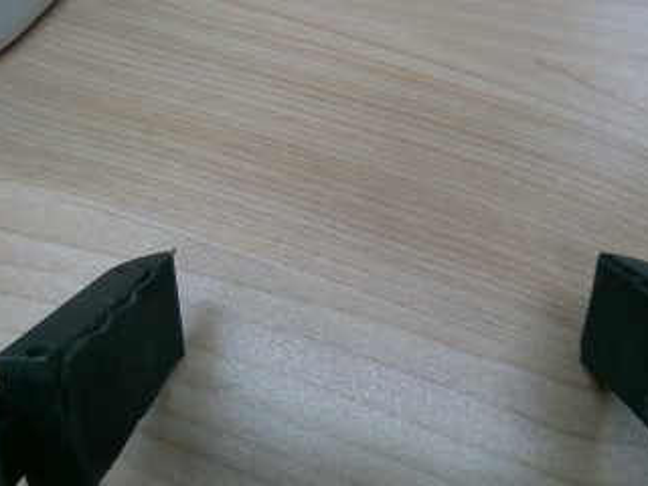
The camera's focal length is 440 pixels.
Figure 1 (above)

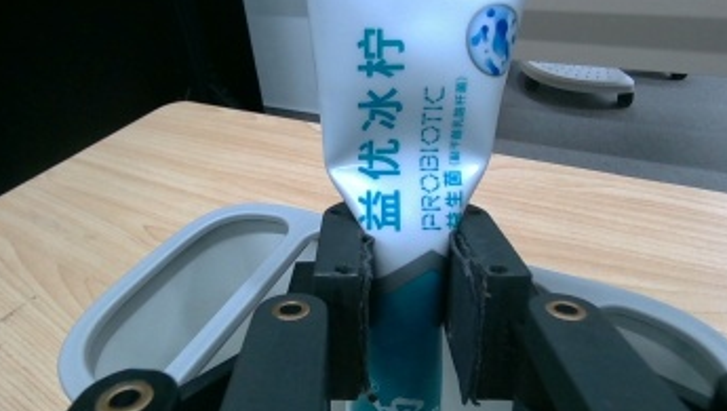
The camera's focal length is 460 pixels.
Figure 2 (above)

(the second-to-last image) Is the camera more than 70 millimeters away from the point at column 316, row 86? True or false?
true
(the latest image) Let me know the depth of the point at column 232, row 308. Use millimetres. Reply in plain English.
I'd estimate 118 millimeters.
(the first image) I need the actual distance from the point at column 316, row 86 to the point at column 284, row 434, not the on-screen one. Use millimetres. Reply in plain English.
Estimated: 99 millimeters.
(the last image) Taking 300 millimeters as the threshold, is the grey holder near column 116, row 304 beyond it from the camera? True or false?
false
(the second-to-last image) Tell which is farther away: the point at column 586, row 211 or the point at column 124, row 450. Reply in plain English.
the point at column 586, row 211
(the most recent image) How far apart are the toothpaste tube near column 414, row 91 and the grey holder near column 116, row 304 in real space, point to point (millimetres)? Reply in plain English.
roughly 98 millimeters
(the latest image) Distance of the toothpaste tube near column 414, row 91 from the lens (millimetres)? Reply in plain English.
It's roughly 81 millimeters from the lens.
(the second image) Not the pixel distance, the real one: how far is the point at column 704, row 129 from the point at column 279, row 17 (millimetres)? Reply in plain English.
Just about 1403 millimeters.
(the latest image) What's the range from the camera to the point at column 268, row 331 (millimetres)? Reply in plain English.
It's about 65 millimeters away.
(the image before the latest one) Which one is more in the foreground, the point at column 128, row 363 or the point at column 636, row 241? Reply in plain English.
The point at column 128, row 363 is closest.
